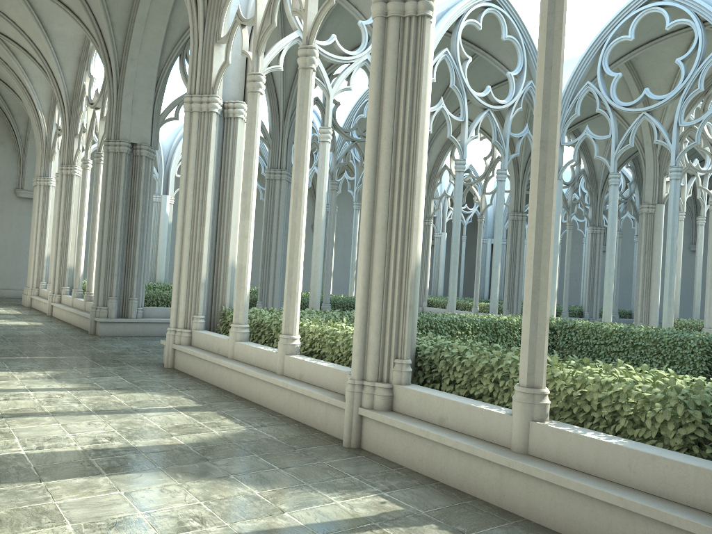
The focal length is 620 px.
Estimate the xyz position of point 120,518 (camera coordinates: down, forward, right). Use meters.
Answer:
(1.46, 3.57, -1.36)

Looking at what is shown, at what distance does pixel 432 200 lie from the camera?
24347mm

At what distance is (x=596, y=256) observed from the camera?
23340 millimetres

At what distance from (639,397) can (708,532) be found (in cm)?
109

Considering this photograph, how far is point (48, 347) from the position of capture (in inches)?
412

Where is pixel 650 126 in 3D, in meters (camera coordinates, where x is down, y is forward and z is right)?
(-3.80, 16.73, 7.99)

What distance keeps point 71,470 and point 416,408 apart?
2622mm

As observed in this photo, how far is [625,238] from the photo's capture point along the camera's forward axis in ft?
102

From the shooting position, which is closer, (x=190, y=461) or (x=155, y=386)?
(x=190, y=461)

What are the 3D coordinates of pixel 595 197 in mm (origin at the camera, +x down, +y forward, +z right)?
(-2630, 23438, 9105)

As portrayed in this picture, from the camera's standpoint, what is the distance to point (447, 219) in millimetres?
30606

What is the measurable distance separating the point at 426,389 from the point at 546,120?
234cm

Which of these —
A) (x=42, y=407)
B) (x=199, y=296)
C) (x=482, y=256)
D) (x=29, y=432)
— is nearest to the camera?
(x=29, y=432)

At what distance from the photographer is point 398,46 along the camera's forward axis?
17.9ft

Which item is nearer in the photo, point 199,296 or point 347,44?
point 199,296

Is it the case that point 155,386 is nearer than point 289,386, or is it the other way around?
point 289,386

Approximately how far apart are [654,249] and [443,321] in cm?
901

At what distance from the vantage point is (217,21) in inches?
359

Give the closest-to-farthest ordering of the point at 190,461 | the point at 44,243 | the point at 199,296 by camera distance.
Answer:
the point at 190,461 < the point at 199,296 < the point at 44,243

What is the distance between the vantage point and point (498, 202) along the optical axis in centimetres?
1337

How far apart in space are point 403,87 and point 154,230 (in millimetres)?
18235

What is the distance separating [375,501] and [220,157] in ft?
21.7

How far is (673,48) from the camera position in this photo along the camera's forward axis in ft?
49.4
